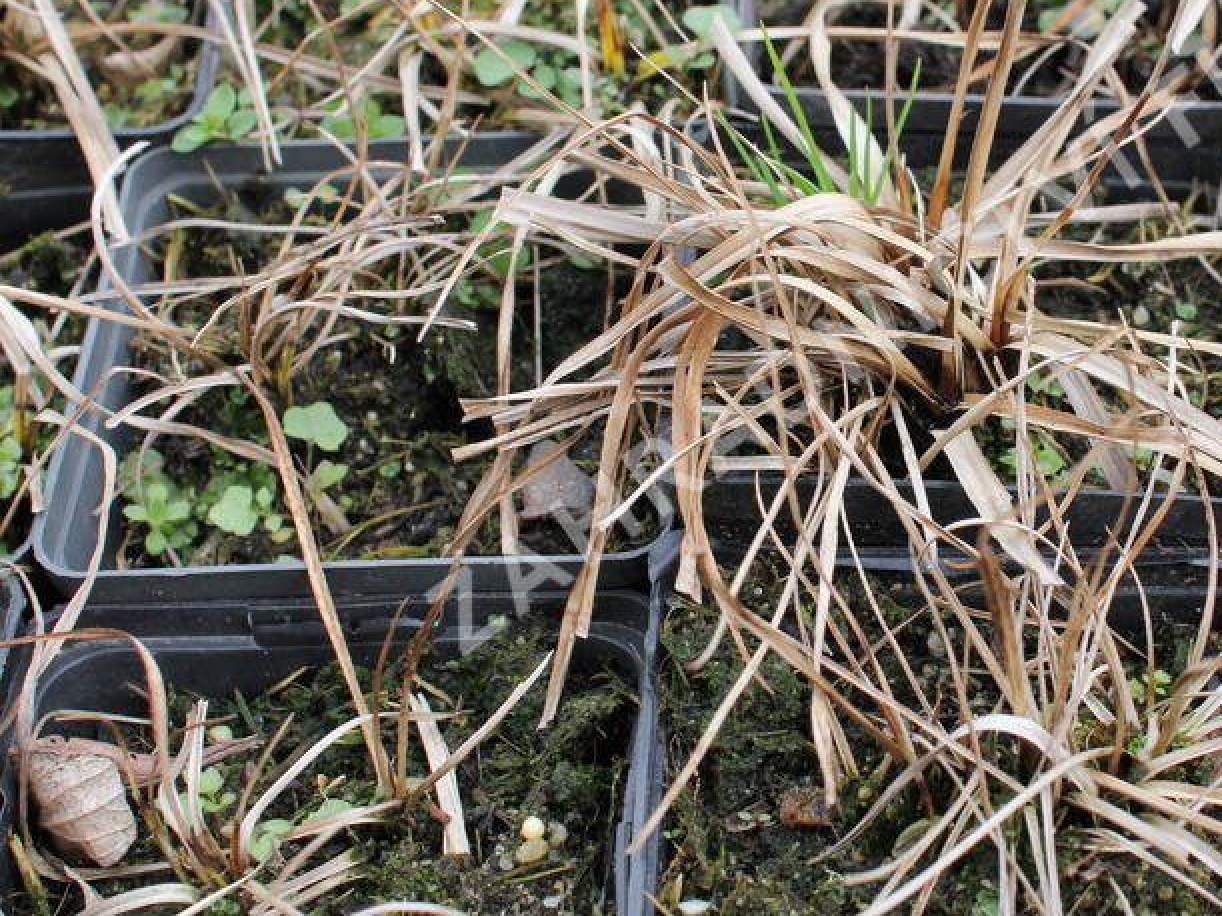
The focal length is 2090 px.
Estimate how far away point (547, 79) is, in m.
0.386
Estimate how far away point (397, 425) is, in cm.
35.5
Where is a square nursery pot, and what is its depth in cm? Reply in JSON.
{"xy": [111, 393], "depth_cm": 34.6}
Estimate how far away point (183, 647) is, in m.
0.329
